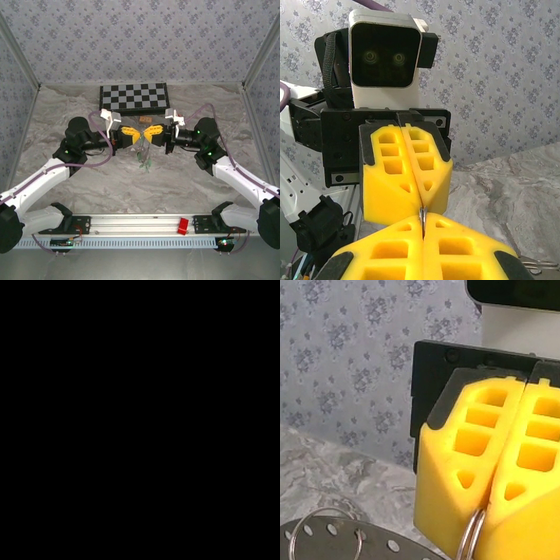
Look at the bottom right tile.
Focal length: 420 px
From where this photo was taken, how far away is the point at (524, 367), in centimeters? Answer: Close to 15.9 cm.
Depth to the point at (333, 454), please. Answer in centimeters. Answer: I'd estimate 70.5 cm.
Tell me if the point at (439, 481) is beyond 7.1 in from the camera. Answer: No
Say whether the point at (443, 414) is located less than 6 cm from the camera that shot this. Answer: No
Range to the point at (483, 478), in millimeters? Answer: The camera is 106 mm from the point at (483, 478).
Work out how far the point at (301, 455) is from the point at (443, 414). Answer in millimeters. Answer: That's roughly 592 mm.
